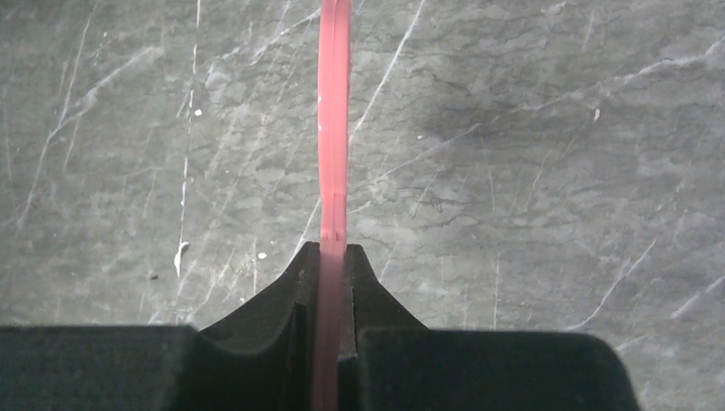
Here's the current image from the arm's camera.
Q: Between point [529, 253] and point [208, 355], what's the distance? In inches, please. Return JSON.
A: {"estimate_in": 13.0}
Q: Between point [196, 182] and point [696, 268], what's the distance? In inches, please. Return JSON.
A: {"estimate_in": 15.9}
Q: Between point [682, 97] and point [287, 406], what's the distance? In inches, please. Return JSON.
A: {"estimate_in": 13.8}
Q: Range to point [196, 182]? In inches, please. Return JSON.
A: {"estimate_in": 15.7}
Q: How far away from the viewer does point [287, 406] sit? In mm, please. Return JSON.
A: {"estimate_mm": 80}
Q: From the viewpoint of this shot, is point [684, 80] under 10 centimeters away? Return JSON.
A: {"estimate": false}
